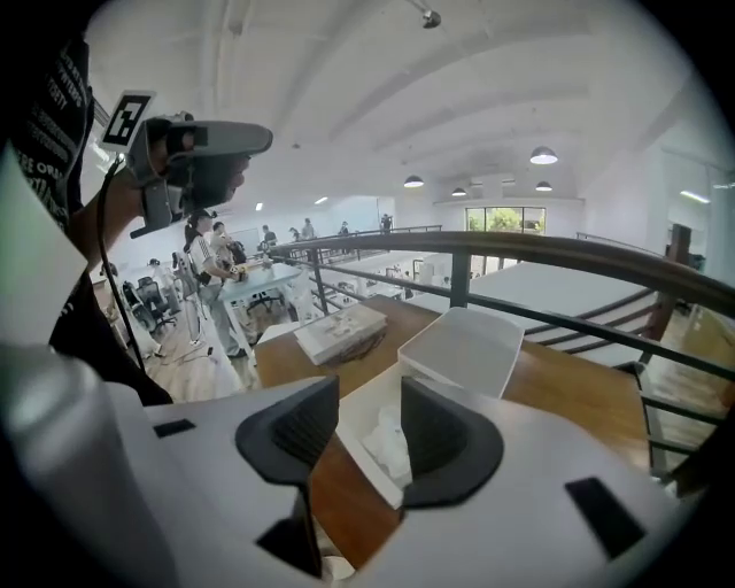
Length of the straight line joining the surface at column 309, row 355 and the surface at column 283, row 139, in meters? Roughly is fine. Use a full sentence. The surface at column 309, row 355 and the surface at column 283, row 139 are 5.20 m apart.
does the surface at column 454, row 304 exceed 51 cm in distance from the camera Yes.
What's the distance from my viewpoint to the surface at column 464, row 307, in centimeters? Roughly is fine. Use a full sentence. The surface at column 464, row 307 sits 62 cm from the camera.
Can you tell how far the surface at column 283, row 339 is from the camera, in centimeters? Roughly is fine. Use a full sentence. In this image, the depth of the surface at column 283, row 339 is roughly 58 cm.
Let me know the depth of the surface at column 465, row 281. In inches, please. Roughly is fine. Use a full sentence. Looking through the camera, the surface at column 465, row 281 is about 23 in away.
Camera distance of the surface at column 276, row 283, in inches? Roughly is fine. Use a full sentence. The distance between the lens and the surface at column 276, row 283 is 57 in.
